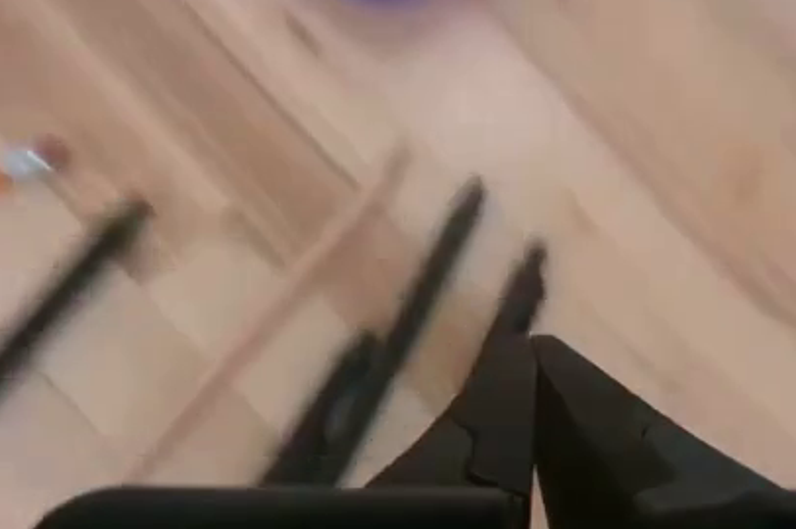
So in this frame, is the gripper off to the right or the left of the orange pencil @ x=38, y=159?

right

Along the gripper's pointing axis, does a displacement of 0.065 m bring the fingertips beyond the plane level with the orange pencil @ x=38, y=159? Return a boolean.

false

